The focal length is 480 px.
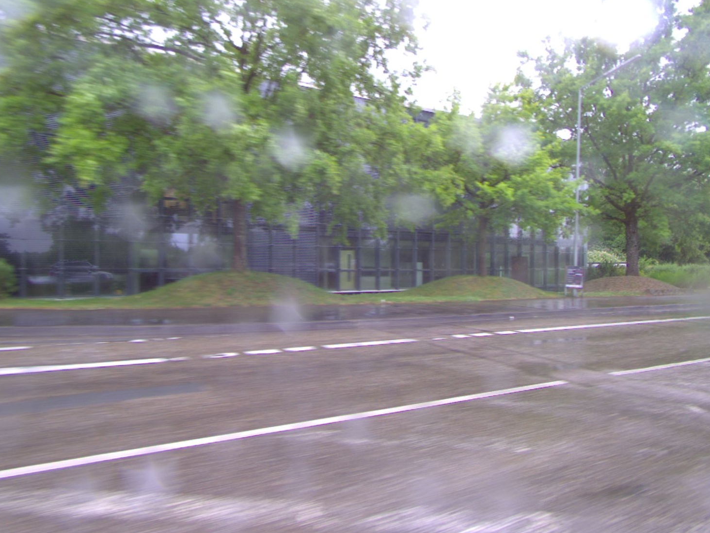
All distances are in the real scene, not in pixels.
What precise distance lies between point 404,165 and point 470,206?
587 cm

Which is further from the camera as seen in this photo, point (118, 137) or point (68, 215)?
point (68, 215)

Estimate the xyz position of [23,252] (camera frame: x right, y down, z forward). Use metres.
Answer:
(-13.11, -0.53, 18.15)

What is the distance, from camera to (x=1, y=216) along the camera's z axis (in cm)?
1778

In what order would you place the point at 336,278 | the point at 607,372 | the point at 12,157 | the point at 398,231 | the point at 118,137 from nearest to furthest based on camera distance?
the point at 607,372 → the point at 118,137 → the point at 12,157 → the point at 336,278 → the point at 398,231

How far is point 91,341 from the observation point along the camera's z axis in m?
7.81

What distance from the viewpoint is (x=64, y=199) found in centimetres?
1892

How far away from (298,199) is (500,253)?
22.4 meters

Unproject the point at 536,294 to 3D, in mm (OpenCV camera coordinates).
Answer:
(7401, 1112, 19998)

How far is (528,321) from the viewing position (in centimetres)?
1181

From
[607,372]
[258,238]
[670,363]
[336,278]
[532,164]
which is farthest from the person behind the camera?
[336,278]

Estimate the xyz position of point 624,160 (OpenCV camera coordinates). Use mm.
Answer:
(14743, -5568, 26950)

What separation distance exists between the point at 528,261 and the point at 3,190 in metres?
30.7

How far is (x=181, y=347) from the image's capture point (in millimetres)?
7594

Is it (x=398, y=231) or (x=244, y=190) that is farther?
(x=398, y=231)

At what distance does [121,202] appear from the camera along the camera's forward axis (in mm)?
20076

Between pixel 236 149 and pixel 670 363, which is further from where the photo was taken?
pixel 236 149

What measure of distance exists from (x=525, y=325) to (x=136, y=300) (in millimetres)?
9839

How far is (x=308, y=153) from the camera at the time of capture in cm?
1137

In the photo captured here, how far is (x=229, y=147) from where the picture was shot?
11.0 meters

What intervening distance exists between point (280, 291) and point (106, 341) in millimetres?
6941

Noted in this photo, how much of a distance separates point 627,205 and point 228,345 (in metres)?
25.5

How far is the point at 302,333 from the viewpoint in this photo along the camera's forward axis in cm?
903
